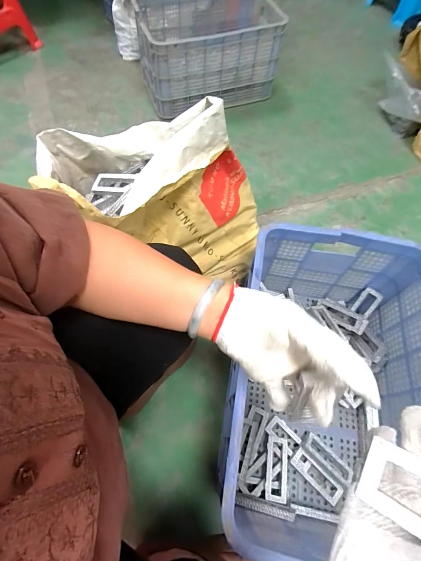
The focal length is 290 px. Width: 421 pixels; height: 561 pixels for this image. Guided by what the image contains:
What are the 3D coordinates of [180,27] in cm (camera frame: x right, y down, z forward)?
(-12.9, -104.1, 117.2)

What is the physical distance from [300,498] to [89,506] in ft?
1.927

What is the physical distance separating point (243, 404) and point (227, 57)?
1.177 m

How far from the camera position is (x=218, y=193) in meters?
0.608

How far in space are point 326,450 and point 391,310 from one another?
1.119 feet

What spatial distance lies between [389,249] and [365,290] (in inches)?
6.00

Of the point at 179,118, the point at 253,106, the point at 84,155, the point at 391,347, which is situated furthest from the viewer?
the point at 253,106

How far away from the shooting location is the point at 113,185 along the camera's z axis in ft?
1.789

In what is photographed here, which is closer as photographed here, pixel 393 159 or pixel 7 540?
pixel 7 540

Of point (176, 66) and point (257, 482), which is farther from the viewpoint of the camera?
point (176, 66)

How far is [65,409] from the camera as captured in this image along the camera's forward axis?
0.197m

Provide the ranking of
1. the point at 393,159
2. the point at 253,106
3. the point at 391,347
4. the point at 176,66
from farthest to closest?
1. the point at 253,106
2. the point at 393,159
3. the point at 176,66
4. the point at 391,347

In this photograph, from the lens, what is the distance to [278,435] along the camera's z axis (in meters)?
0.669

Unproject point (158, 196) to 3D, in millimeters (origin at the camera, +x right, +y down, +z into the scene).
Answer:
(-80, -128, 438)

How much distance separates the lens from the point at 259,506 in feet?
1.825

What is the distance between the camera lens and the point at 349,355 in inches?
10.81

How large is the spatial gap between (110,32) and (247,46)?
87.4cm

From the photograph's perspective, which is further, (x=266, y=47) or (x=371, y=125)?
(x=371, y=125)

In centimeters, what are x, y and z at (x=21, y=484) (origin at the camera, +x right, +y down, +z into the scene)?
(-10.6, 11.3, 16.2)

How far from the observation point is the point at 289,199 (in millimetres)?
1023

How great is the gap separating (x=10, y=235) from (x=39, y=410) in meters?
0.127

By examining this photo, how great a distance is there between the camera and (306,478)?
0.638m

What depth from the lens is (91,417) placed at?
0.985 feet
